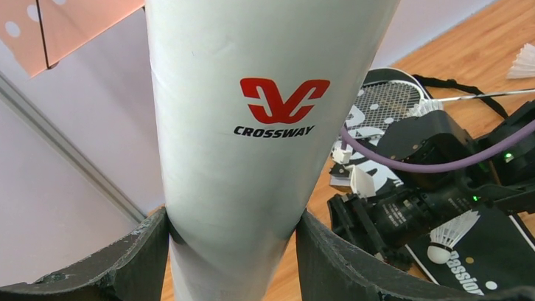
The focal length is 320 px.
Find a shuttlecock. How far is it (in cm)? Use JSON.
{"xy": [527, 67], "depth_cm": 56.9}
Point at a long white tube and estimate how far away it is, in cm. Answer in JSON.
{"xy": [262, 60], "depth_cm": 7.1}
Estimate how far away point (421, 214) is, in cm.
32.9
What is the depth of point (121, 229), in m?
0.781
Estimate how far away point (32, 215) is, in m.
0.532
